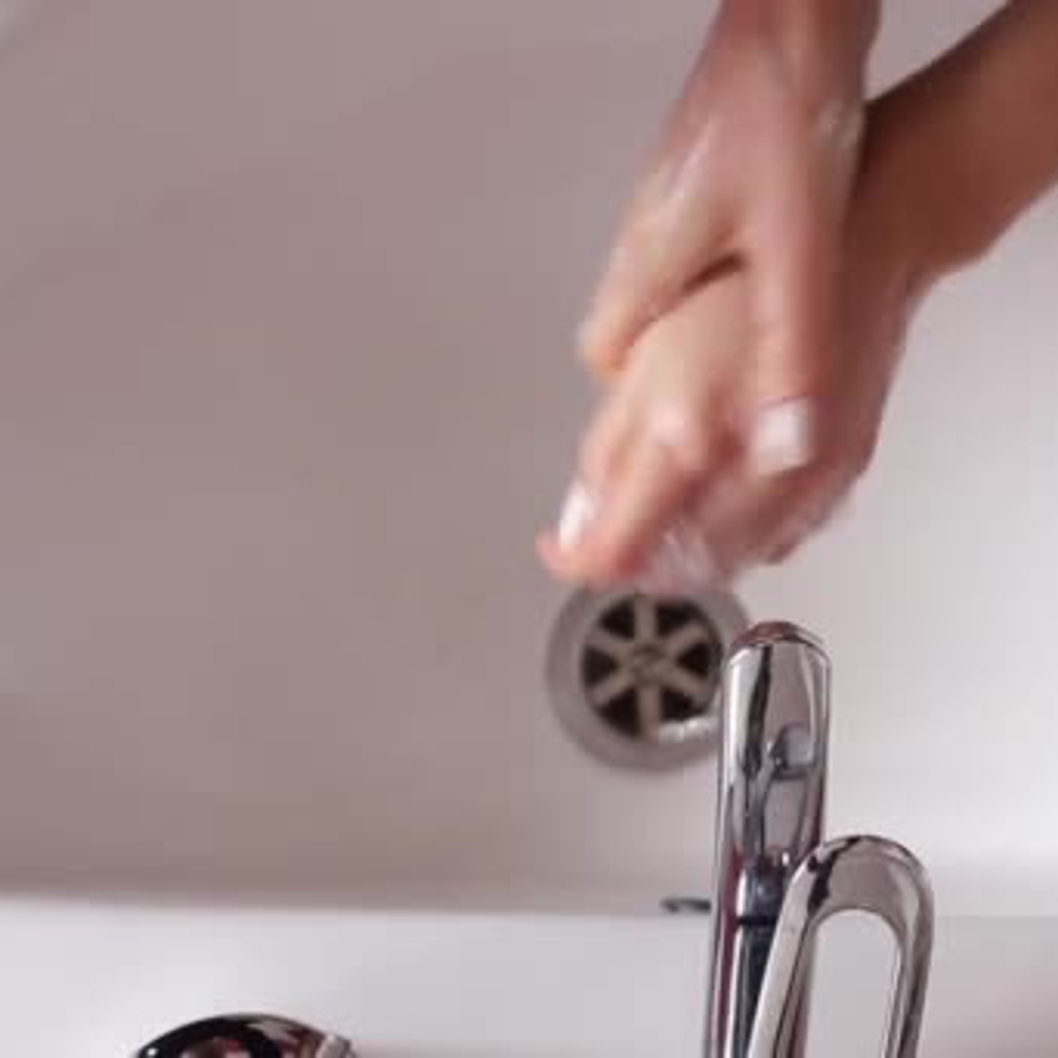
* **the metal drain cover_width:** 0.065 m
